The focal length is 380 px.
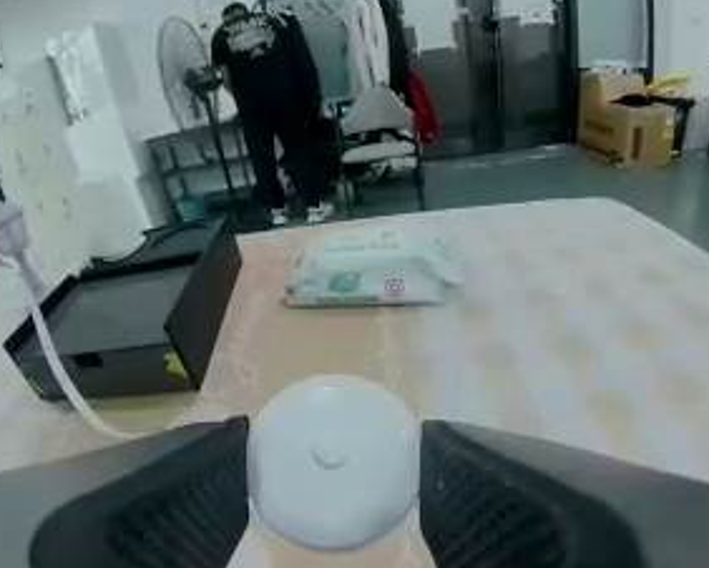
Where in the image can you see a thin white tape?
(64,378)

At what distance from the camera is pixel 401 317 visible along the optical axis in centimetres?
39.6

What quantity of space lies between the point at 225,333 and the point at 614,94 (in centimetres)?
349.8

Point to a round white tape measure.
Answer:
(333, 451)

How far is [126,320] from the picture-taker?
34.9 cm

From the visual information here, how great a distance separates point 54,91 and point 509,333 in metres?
3.29

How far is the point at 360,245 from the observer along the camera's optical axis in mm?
425

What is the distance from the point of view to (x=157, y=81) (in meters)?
2.49

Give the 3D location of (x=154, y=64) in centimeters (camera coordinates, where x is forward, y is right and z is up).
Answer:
(241.7, -154.2, 167.2)

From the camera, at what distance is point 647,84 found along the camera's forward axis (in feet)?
9.58

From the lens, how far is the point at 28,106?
215.8 cm

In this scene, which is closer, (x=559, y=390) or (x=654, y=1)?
(x=559, y=390)

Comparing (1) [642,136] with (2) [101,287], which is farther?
(1) [642,136]

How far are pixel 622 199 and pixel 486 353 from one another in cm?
256.2

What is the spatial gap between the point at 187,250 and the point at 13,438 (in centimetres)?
28.4

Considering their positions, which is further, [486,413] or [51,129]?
[51,129]

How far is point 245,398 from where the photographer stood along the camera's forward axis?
1.081 ft

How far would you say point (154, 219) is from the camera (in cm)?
270.2

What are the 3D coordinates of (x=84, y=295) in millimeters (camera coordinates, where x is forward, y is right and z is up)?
(403, -326, -21)
